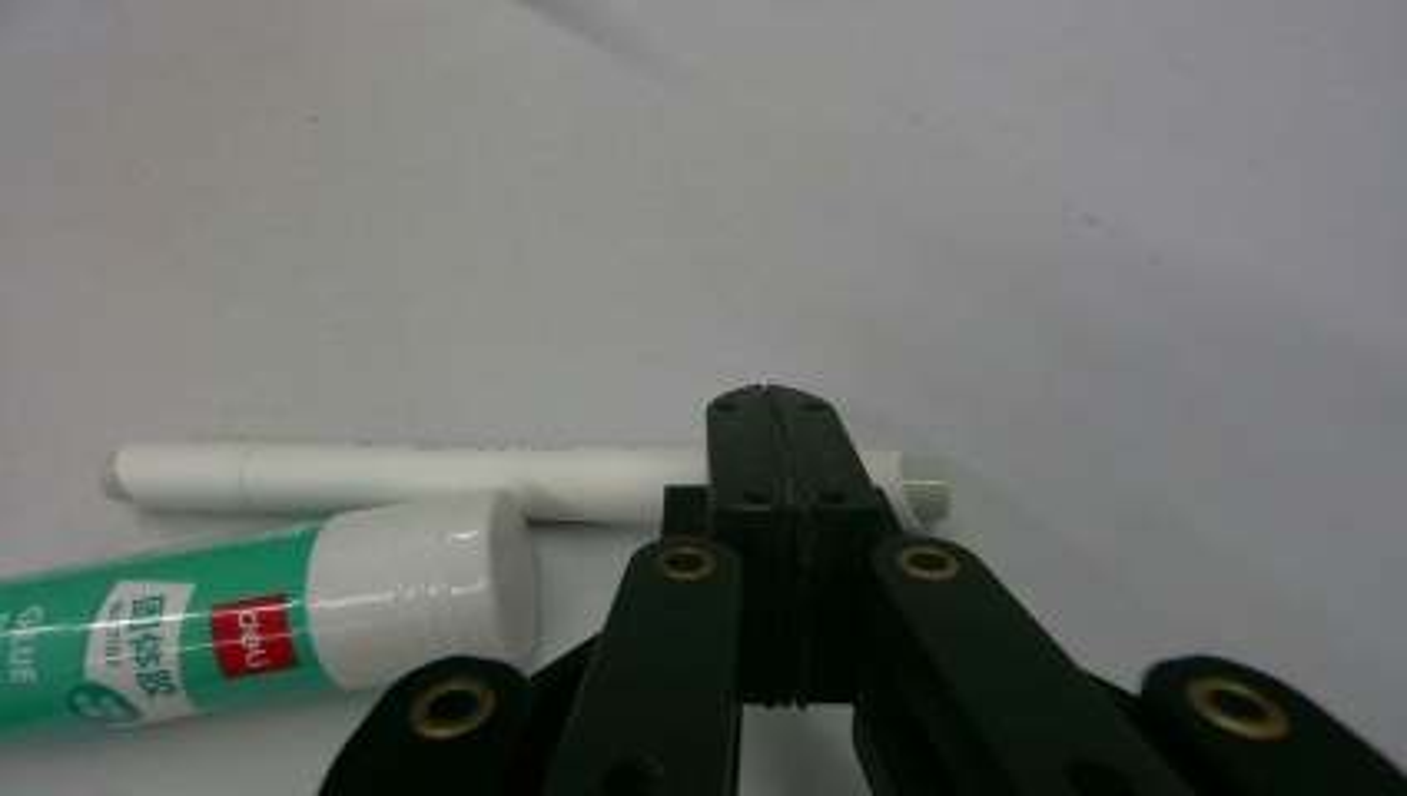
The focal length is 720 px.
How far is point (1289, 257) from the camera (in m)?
0.143
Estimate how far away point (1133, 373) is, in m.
0.132
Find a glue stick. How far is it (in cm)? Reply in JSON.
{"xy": [167, 635], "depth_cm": 9.5}
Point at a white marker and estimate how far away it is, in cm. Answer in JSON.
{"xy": [572, 485], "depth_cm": 12.1}
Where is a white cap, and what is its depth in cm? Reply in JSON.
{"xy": [423, 568], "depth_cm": 9.8}
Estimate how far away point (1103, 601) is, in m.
0.112
